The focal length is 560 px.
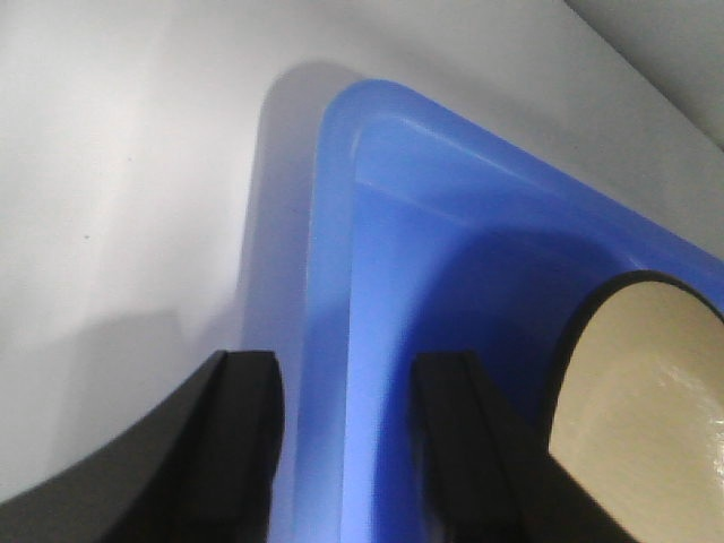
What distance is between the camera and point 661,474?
0.245 metres

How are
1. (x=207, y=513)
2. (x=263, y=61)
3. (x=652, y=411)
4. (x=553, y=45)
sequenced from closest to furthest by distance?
1. (x=207, y=513)
2. (x=263, y=61)
3. (x=652, y=411)
4. (x=553, y=45)

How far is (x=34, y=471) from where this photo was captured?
123 mm

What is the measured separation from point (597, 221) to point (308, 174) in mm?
143

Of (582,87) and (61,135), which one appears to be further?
(582,87)

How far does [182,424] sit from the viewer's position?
8.0 centimetres

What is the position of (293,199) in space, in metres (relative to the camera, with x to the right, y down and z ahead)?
(-0.018, -0.016, 0.184)

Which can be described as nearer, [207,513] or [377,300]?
[207,513]

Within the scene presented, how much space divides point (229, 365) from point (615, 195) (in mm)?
287

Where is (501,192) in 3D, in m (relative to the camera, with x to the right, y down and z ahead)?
(0.062, -0.022, 0.227)

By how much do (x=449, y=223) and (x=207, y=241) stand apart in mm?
103

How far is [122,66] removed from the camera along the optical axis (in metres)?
0.160

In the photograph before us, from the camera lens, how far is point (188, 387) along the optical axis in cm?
9.3

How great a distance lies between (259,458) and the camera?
85mm

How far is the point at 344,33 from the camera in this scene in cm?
21.8

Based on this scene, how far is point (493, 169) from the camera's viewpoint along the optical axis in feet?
0.704

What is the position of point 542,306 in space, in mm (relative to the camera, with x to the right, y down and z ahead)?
(87, 27, 251)

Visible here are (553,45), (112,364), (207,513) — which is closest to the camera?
(207,513)

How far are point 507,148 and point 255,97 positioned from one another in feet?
0.318

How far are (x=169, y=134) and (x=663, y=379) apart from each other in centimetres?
23.3

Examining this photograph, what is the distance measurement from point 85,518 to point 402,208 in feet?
0.547

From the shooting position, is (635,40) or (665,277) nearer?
(665,277)

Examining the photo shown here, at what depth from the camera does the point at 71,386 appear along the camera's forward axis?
0.132 m
